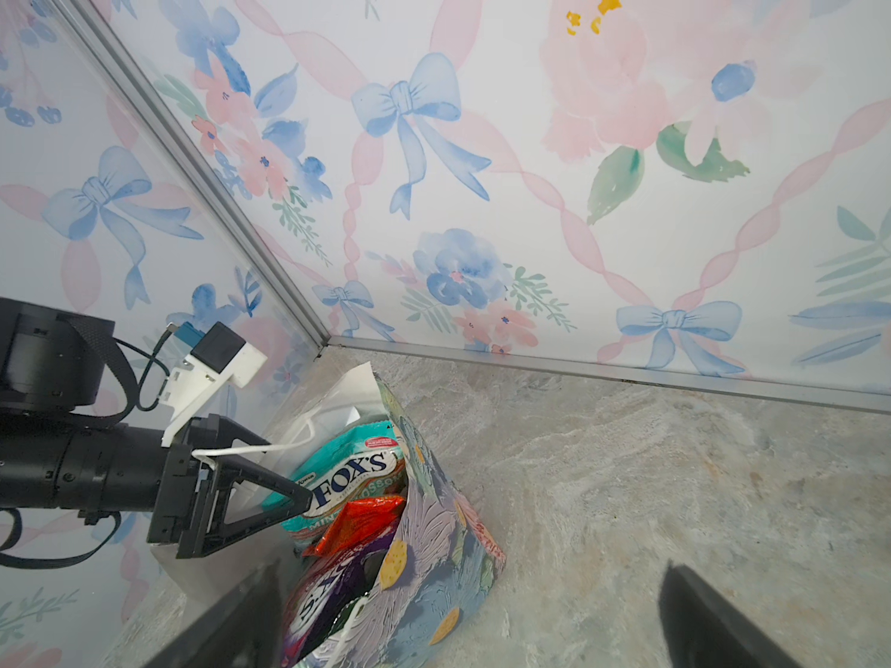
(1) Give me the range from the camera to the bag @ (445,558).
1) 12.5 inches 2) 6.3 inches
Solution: 1
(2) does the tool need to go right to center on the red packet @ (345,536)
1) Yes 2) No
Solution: 2
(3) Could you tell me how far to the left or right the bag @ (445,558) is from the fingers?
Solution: 0.7 inches left
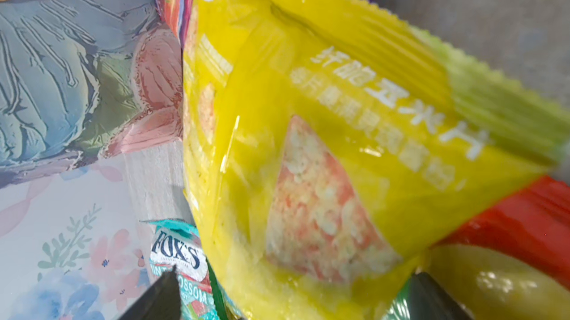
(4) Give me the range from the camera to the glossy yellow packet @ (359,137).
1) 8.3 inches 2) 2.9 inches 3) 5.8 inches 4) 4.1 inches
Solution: 2
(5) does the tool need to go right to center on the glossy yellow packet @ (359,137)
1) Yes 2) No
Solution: 1
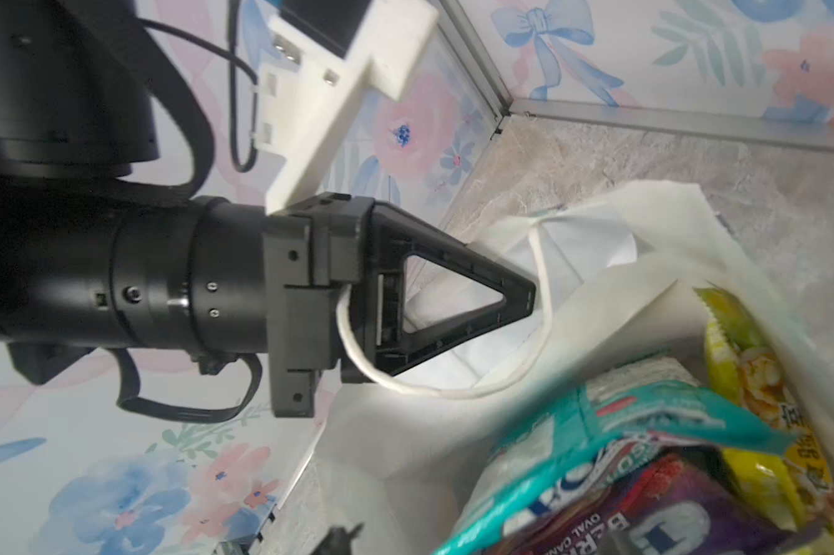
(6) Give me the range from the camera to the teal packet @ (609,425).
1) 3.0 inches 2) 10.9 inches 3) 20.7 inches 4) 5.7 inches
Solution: 4
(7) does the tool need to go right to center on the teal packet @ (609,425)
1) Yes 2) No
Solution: 1
